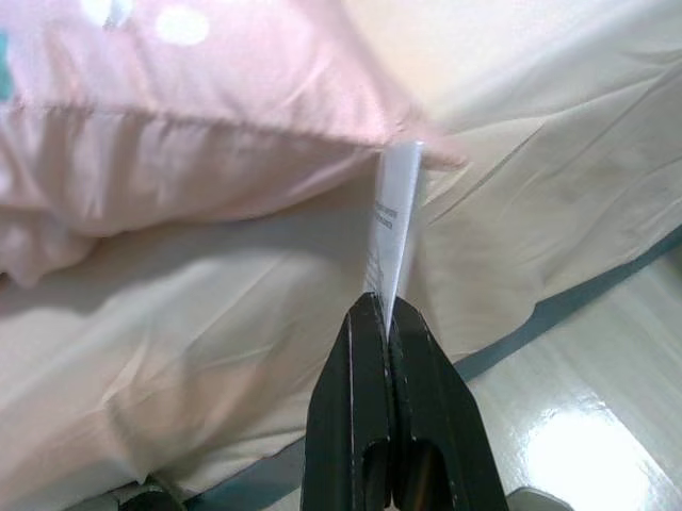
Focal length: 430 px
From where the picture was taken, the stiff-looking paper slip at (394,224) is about 4 inches away.
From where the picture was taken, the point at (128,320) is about 10 inches away.
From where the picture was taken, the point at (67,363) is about 10 inches away.
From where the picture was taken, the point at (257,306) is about 10 inches away.
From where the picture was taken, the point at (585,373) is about 23 inches away.
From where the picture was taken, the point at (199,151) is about 6 inches away.
